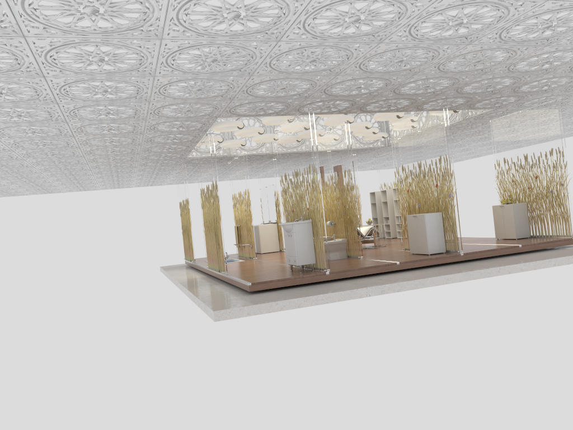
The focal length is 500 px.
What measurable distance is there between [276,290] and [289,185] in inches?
87.5

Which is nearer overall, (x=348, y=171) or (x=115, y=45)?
(x=115, y=45)

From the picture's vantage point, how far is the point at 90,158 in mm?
11716

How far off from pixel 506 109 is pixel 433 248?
13.9ft

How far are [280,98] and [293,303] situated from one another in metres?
3.31

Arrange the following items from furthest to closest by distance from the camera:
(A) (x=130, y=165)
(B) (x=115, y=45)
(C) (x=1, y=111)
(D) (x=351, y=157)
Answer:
(A) (x=130, y=165) > (D) (x=351, y=157) > (C) (x=1, y=111) > (B) (x=115, y=45)

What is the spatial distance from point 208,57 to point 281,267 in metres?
4.65

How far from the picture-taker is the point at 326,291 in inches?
269

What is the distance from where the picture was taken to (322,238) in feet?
25.2

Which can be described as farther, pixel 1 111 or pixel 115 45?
pixel 1 111

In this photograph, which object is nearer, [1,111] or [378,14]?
[378,14]

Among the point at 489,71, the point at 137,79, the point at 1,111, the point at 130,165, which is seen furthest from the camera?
the point at 130,165

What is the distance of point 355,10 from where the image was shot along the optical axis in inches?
187

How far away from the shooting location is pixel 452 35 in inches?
226

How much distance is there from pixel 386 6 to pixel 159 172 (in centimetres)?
1229

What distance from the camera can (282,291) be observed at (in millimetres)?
7269

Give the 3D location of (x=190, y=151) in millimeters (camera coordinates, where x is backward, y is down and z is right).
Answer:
(-12230, -1565, -2365)

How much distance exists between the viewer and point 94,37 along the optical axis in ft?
15.6

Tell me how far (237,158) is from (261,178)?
2767 millimetres

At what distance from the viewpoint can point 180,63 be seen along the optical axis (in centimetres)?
578

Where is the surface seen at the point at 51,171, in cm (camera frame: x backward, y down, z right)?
(-1324, -116, -626)

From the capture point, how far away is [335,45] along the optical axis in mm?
5669

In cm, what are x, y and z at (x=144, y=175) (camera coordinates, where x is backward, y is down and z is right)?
(-1624, -129, -464)
